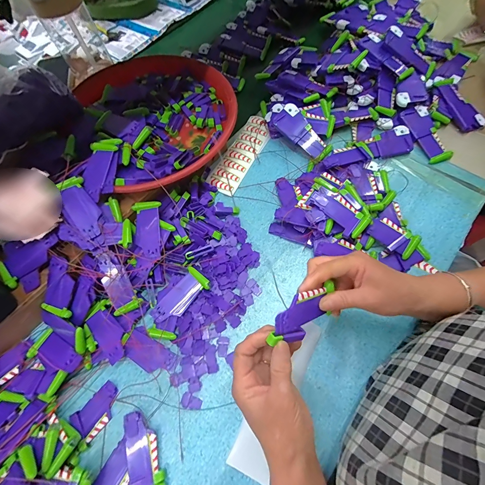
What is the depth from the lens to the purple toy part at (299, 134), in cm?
49.7
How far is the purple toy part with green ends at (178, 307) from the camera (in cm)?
38.7
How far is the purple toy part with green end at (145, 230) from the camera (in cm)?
39.8
